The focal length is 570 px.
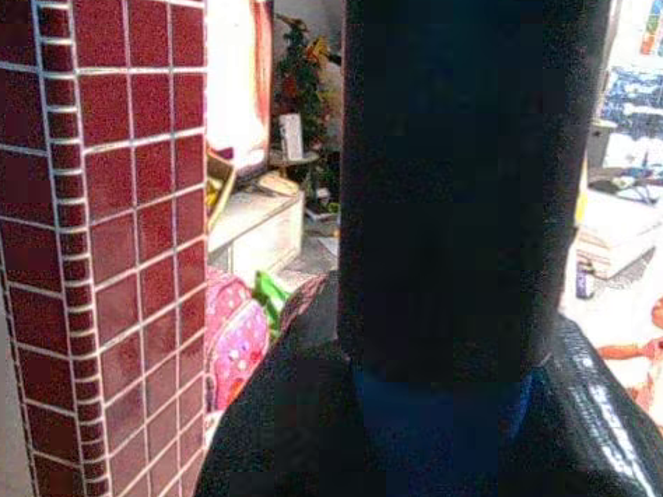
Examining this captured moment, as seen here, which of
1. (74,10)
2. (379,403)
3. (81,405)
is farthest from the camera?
(81,405)

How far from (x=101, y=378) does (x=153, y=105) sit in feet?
0.670

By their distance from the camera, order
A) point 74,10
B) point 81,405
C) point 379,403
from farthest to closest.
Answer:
1. point 81,405
2. point 74,10
3. point 379,403

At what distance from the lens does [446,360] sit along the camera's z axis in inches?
2.18

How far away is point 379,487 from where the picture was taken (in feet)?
0.209

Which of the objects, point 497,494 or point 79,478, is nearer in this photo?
point 497,494

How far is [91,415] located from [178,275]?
13.2 centimetres

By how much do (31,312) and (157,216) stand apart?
0.367 ft

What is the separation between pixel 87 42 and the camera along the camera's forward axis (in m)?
0.356

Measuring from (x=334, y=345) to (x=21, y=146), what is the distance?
362 mm

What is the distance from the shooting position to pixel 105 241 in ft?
1.327

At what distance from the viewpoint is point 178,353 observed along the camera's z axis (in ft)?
1.724

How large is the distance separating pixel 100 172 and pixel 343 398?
36.6 cm

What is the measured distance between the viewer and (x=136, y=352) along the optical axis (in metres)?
0.462

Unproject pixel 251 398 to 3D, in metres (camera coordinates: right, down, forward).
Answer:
(-0.009, 0.016, 0.062)

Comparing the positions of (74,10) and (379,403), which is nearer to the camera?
(379,403)

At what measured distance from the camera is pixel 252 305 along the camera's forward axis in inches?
34.85

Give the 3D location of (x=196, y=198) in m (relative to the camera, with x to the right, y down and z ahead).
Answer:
(-0.118, -0.044, 0.507)

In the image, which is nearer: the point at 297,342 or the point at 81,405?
the point at 297,342

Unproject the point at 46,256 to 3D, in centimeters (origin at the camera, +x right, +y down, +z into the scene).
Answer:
(-18.8, 0.6, 38.7)

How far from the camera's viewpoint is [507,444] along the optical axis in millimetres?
61

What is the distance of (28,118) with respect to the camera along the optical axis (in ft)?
1.167
